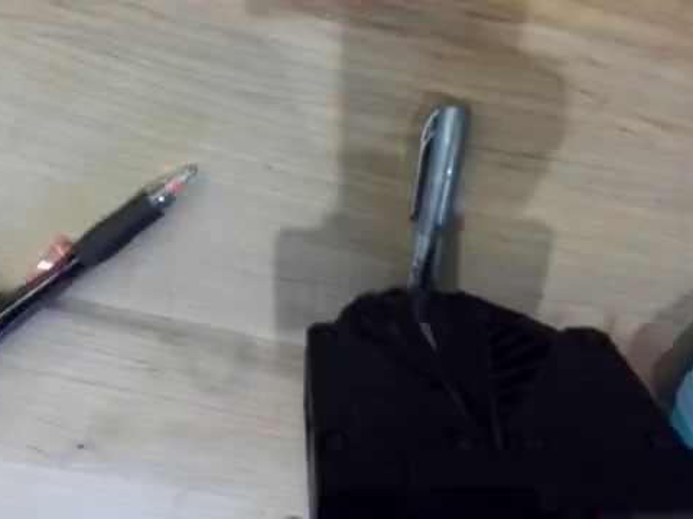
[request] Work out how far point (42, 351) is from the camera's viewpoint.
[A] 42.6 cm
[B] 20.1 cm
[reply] [B] 20.1 cm
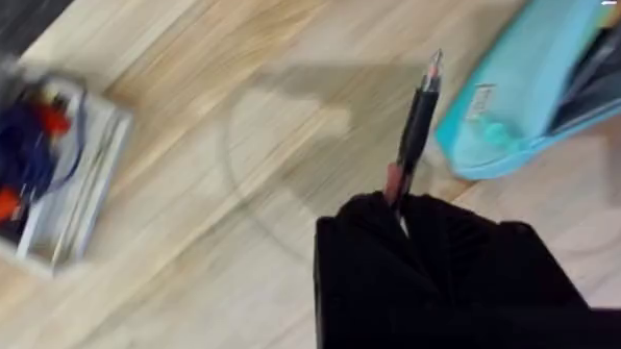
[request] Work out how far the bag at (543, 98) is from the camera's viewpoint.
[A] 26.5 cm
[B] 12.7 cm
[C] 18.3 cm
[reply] [A] 26.5 cm
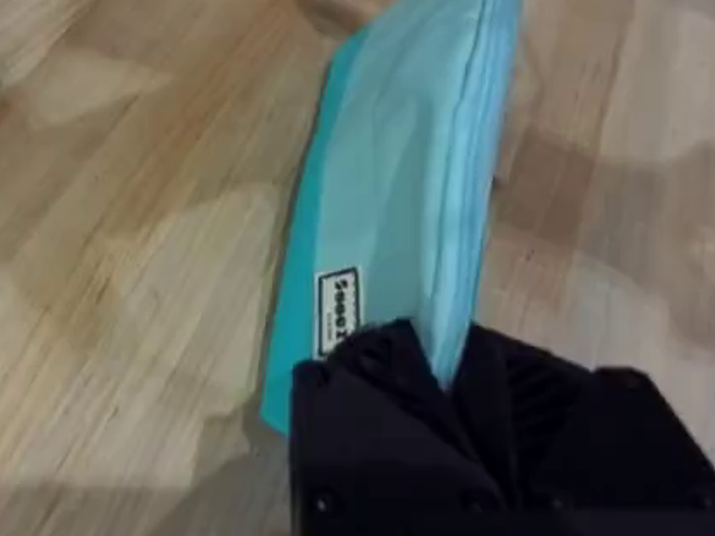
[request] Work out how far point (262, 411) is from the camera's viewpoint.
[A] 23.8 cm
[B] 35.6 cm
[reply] [A] 23.8 cm
